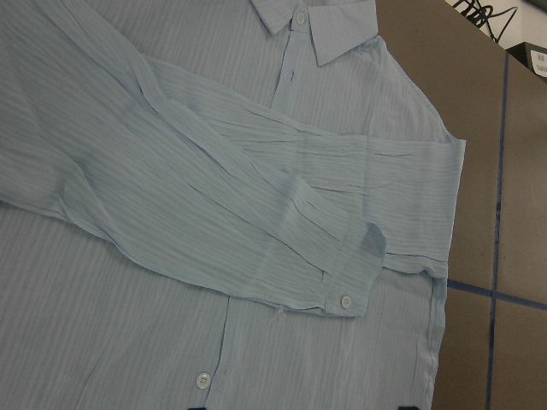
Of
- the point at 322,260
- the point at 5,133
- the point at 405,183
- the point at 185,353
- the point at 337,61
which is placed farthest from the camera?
the point at 405,183

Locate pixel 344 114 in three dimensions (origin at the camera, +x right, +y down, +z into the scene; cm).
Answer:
(7.9, -10.4, 44.9)

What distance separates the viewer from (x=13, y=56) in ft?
0.927

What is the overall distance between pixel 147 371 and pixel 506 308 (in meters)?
0.519

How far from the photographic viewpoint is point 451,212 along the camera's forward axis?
510mm

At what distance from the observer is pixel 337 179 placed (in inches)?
17.00

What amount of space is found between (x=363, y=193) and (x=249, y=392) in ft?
0.786

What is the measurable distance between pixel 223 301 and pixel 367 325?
177mm

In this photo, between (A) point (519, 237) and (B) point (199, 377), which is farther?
(A) point (519, 237)

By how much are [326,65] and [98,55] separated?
0.240 metres

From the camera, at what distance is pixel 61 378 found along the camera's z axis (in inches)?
10.99

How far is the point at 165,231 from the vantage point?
32.6 cm

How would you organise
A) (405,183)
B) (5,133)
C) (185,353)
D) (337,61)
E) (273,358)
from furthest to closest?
(405,183) → (337,61) → (273,358) → (185,353) → (5,133)

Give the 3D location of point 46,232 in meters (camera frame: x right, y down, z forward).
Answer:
(-0.162, 0.018, 0.284)

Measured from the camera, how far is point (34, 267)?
277 mm

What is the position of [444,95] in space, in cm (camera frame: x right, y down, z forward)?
(23.7, -15.7, 55.4)

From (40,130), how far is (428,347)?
46.6 centimetres

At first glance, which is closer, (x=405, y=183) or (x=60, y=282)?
(x=60, y=282)

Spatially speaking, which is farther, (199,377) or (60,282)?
(199,377)

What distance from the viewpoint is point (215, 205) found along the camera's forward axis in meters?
0.352

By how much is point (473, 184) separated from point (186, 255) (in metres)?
0.438

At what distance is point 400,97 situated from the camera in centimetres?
50.1

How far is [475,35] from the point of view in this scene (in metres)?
0.614
